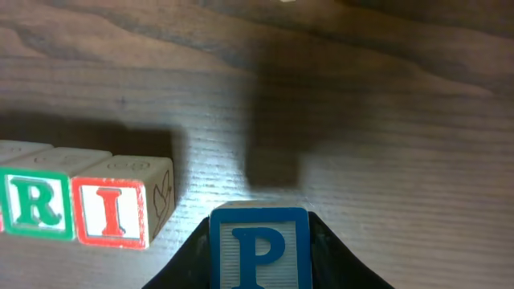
need width of the cube located at (124, 196)
Answer in a sentence.
A grasp on the cube located at (124, 196) requires a jaw opening of about 4.1 centimetres.
